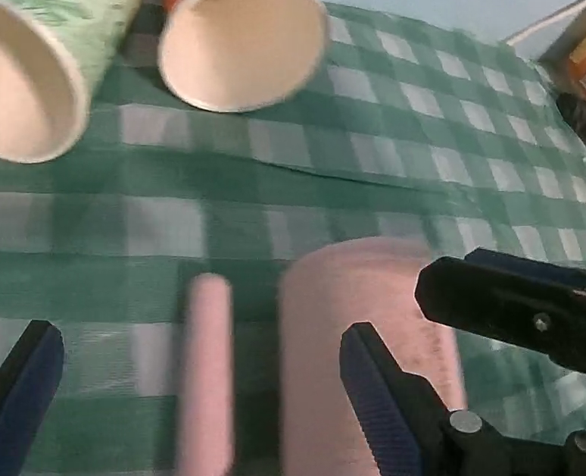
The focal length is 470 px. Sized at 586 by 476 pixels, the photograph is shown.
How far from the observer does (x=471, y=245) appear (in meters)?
0.297

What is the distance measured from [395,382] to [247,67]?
21.3 centimetres

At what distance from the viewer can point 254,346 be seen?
20.3 centimetres

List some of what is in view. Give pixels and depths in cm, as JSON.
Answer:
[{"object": "green patterned paper cup", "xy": [26, 48], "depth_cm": 19.4}, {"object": "orange paper cup", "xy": [240, 26], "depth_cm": 25.0}, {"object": "mug", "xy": [316, 374], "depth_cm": 15.8}]

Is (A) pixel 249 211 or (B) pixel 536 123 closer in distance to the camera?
(A) pixel 249 211

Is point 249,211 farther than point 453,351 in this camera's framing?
Yes

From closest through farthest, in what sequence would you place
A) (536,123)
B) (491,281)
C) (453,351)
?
(491,281), (453,351), (536,123)

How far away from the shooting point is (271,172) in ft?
0.815

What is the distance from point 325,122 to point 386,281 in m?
0.149

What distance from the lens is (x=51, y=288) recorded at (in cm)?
17.2

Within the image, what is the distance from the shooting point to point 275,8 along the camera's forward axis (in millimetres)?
226

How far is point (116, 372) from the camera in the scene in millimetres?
171

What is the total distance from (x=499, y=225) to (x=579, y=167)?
208 millimetres

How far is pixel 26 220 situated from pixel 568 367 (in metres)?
0.207

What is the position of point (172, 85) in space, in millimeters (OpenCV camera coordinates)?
(-60, -78, 224)

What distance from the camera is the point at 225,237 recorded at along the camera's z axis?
0.719 ft

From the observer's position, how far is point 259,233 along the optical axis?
229mm

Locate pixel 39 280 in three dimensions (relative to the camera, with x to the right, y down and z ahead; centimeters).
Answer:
(-10.3, 1.9, 17.1)
